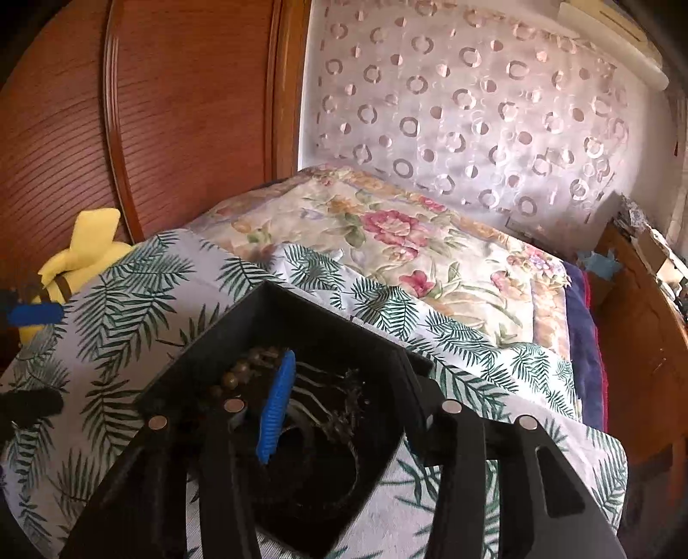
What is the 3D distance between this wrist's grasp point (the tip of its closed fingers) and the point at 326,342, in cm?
4.4

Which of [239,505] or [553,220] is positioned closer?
[239,505]

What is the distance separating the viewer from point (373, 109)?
5.119 ft

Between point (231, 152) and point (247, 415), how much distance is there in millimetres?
1112

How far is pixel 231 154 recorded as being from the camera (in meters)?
0.92

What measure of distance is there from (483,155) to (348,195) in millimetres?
1079

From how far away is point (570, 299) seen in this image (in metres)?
0.74

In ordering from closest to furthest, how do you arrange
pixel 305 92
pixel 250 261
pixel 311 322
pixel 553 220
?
pixel 311 322 < pixel 250 261 < pixel 553 220 < pixel 305 92

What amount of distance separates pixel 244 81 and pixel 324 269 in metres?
0.85

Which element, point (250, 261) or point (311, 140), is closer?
point (250, 261)

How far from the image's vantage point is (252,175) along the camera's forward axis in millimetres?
1073

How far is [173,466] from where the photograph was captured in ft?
0.17

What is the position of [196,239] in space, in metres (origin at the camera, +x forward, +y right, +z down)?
(0.309, -0.195, -0.067)

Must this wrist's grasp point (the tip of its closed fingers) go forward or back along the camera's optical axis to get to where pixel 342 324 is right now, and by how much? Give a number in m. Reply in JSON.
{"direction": "forward", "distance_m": 0.030}

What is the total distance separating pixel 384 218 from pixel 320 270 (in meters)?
0.46

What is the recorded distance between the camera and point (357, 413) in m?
0.15

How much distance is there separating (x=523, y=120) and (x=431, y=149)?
0.69m

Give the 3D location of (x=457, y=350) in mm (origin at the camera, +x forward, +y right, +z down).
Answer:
(506, 239, 126)

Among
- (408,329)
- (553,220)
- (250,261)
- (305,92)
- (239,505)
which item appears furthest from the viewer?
(305,92)

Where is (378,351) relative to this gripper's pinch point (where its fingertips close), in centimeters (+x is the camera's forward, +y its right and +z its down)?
(2.4, 2.0, 0.0)

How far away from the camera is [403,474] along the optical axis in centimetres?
14.0

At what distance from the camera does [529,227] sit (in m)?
1.50

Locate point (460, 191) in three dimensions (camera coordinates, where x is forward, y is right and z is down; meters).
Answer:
(1.643, 0.827, -0.688)

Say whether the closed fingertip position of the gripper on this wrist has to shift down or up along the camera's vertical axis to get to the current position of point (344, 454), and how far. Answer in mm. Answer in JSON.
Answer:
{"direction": "down", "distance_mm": 62}

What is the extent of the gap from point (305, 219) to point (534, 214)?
1.57 metres

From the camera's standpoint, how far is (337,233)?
2.801ft

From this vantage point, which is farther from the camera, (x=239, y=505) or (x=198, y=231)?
(x=198, y=231)
